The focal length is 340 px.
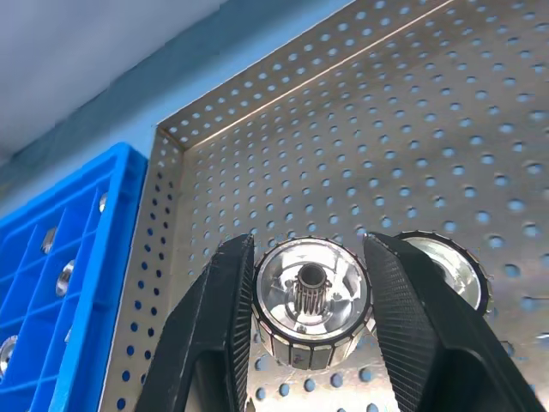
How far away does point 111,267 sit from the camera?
25.6cm

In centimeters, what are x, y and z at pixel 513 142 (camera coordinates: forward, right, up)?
(19.2, 13.9, 3.6)

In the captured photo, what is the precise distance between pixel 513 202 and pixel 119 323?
0.250m

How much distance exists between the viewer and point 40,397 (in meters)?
0.245

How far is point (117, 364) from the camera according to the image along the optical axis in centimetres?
21.5

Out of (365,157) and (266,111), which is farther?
(266,111)

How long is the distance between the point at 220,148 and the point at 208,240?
100 mm

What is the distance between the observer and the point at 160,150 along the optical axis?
33.3 cm

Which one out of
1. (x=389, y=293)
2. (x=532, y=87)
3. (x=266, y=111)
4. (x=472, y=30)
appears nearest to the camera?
(x=389, y=293)

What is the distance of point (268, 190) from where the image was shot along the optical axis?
0.283 metres

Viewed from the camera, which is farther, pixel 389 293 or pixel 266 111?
pixel 266 111

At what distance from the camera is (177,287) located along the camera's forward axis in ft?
0.895

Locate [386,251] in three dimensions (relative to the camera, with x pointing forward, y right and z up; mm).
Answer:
(88, 30, -12)

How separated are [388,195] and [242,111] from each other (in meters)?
0.178

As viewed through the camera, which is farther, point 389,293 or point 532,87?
point 532,87

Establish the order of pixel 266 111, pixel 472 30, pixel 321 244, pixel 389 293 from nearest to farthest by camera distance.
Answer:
pixel 389 293 → pixel 321 244 → pixel 472 30 → pixel 266 111

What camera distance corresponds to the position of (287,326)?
0.093m

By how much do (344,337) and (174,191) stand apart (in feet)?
0.869

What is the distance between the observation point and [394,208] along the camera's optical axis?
0.212m

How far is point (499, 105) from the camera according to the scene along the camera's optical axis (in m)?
0.208

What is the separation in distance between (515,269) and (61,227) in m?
0.390

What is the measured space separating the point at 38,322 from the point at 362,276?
320mm

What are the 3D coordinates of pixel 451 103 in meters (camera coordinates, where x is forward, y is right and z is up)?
(0.227, 0.123, 0.069)
